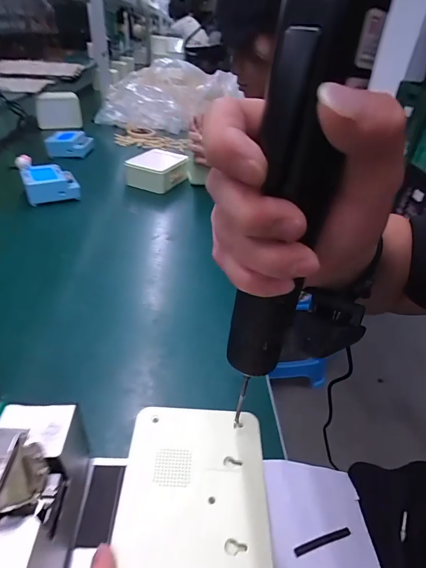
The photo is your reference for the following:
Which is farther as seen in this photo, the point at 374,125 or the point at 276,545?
the point at 276,545

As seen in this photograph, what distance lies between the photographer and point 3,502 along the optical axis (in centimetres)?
18.8

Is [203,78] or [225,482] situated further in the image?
[203,78]

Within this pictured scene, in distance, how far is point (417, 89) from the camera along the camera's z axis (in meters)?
2.171

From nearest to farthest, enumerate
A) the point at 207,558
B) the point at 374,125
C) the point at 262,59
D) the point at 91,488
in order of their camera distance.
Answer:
the point at 374,125 → the point at 207,558 → the point at 91,488 → the point at 262,59

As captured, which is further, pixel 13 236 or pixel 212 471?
pixel 13 236

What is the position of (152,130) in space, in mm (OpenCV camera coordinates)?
(-212, -538, 1186)

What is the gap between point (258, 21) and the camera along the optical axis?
61.5 cm

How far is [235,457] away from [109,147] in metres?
1.016

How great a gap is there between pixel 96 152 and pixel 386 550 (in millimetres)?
1049

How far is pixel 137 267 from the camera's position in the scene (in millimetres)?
882

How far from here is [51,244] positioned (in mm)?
729

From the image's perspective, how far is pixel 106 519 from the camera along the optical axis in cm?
27.0

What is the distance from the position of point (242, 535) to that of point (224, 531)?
12 mm

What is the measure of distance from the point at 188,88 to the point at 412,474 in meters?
1.307

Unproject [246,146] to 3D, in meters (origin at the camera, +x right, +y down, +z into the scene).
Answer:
(0.013, -0.053, 0.131)

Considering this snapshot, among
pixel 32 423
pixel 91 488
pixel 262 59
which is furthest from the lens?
pixel 262 59

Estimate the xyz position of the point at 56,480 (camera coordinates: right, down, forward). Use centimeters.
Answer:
(-10.3, 13.0, 22.2)

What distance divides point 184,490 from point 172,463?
0.021m

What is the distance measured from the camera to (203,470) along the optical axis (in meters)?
0.251

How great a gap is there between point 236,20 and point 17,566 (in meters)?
0.776

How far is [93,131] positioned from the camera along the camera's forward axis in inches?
45.70

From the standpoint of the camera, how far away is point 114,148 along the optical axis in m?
1.038
